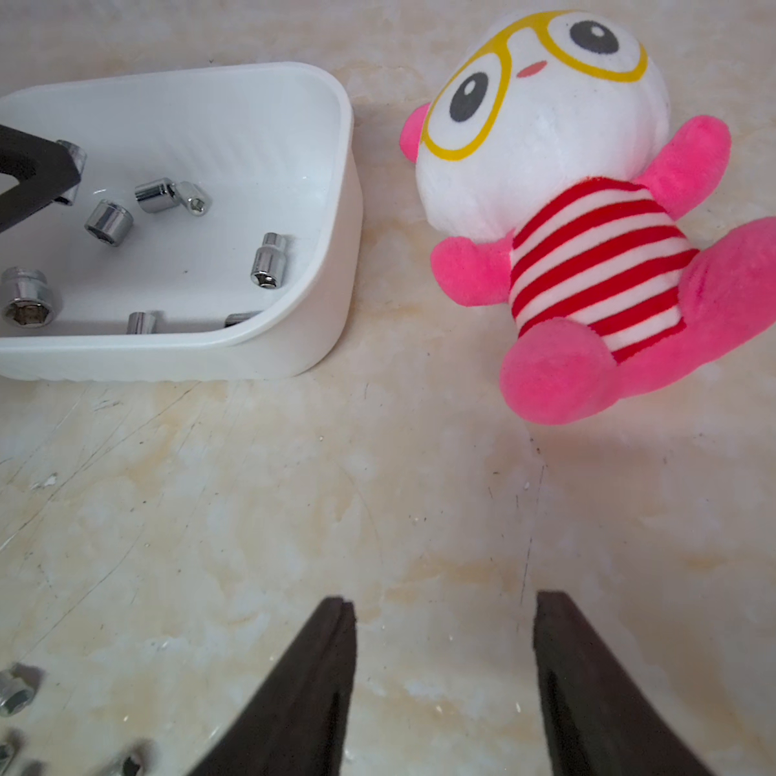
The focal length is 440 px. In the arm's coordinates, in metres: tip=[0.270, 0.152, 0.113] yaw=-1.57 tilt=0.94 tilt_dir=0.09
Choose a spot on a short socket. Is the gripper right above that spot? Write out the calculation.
Short socket: pixel (27, 297)
Going straight down, the gripper lands at: (468, 625)
Error right in the image ~ -0.258 m
Error up in the image ~ 0.159 m
Image right, in the arm's axes = (cos(yaw), sin(yaw)) = (cos(-1.57), sin(-1.57)) = (0.001, -1.000)
Image up, in the arm's axes = (-sin(yaw), cos(yaw)) = (1.000, 0.001)
Move = error right * image right + error up * image up = -0.258 * (0.001, -1.000) + 0.159 * (1.000, 0.001) = (0.159, 0.258) m
Goal = tip + move = (0.270, 0.152) + (0.159, 0.258) = (0.429, 0.410) m
Length of the move = sqrt(0.159**2 + 0.258**2) = 0.303 m
Lined up (within 0.02 m)? 0.303 >= 0.02, so no
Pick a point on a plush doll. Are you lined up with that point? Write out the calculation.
Plush doll: pixel (557, 187)
Going straight down, the gripper lands at: (468, 625)
Error right in the image ~ 0.045 m
Error up in the image ~ 0.152 m
Image right, in the arm's axes = (cos(yaw), sin(yaw)) = (cos(-1.57), sin(-1.57)) = (0.001, -1.000)
Image up, in the arm's axes = (-sin(yaw), cos(yaw)) = (1.000, 0.001)
Move = error right * image right + error up * image up = 0.045 * (0.001, -1.000) + 0.152 * (1.000, 0.001) = (0.152, -0.045) m
Goal = tip + move = (0.270, 0.152) + (0.152, -0.045) = (0.422, 0.107) m
Length of the move = sqrt(0.152**2 + (-0.045)**2) = 0.159 m
Lined up (within 0.02 m)? 0.159 >= 0.02, so no
